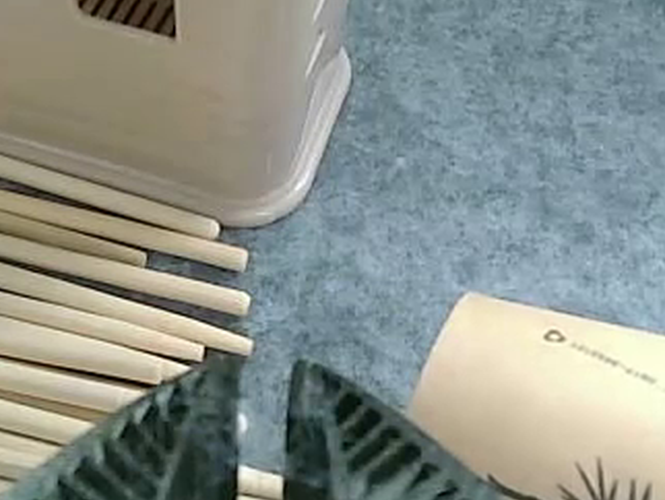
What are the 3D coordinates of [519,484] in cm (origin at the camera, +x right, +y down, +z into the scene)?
(2.8, 3.6, 14.5)

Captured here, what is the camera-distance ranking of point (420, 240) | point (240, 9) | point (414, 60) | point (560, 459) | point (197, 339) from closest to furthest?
point (560, 459)
point (240, 9)
point (197, 339)
point (420, 240)
point (414, 60)

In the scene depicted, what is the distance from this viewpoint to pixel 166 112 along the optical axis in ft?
0.665

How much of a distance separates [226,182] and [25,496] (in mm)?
135

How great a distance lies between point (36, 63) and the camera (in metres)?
0.201

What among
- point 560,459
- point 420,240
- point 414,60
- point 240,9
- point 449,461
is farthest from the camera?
point 414,60

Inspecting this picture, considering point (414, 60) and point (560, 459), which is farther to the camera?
point (414, 60)

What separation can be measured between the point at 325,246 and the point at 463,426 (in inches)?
3.37

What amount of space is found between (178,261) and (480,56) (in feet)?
0.362

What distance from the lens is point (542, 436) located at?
0.479 feet

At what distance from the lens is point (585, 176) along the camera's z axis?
9.74 inches

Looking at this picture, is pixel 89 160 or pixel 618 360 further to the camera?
pixel 89 160

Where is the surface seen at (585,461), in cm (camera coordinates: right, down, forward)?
(3.8, 3.2, 14.3)

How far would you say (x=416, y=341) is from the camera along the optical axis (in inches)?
8.46

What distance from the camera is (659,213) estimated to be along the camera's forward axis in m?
0.243

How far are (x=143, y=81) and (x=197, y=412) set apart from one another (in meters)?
0.105

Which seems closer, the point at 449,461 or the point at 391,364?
the point at 449,461

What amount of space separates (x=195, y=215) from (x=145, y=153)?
19 mm

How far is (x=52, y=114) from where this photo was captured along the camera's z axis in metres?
0.214

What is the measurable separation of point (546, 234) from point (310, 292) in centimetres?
6.3

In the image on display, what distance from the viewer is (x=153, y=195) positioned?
22.5 cm

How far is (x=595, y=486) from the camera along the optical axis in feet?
0.463

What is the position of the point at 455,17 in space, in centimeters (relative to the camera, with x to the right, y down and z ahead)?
(3.7, -7.0, 27.8)
